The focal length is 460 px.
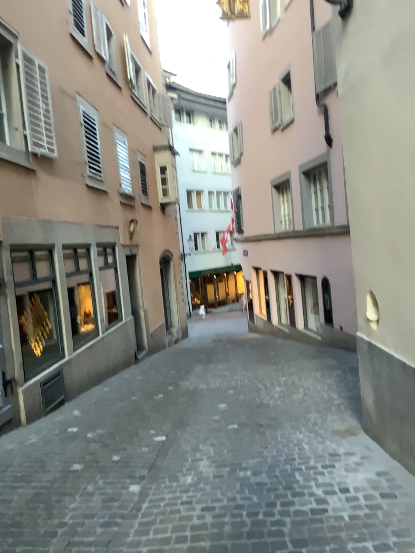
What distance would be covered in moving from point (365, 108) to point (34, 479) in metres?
3.82

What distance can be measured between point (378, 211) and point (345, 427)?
86.4 inches

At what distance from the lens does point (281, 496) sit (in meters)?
3.01

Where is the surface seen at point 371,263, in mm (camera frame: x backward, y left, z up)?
(-3527, -1277, 53)

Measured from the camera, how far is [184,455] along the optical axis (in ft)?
13.3

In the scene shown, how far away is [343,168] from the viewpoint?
3.93 m

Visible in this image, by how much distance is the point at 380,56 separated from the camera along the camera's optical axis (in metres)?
2.94

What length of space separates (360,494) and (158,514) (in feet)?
4.30

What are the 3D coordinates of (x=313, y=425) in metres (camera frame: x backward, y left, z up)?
(-4.49, -1.05, -1.53)

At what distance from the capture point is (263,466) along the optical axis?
11.7ft

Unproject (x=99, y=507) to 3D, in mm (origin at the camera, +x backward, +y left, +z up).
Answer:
(-3127, 734, -1626)

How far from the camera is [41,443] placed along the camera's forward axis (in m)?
4.69

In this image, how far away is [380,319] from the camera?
3.58m

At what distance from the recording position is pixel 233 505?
116 inches

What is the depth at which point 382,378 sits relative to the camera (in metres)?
3.48
